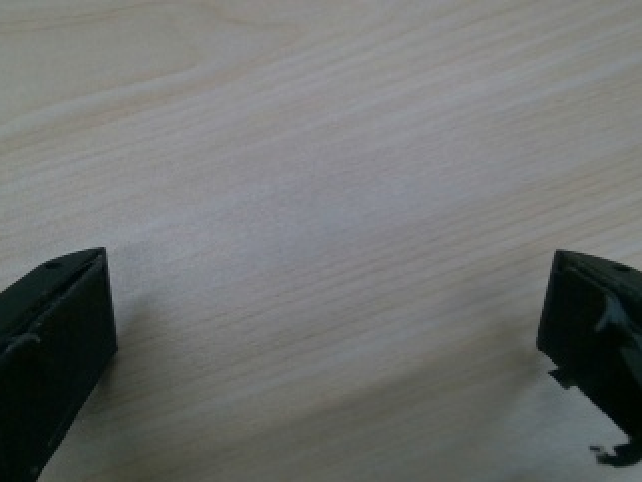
**What is the distance between the camera and point column 43, row 320?**
2.5 inches

**What is the distance between the camera and point column 454, row 43?**
5.4 inches

**What is the distance between the camera and point column 125, row 205?**
4.4 inches

**What is the distance between the camera and point column 189, row 229?**
4.4 inches

**What is the distance between the camera and point column 115, row 242?**
4.3 inches

**What is the distance between the camera and point column 151, row 187?**
4.5 inches

**For this image, is point column 11, row 23 less than 3.1 inches away from the camera? Write 1 for yes and 0 for no.**
0

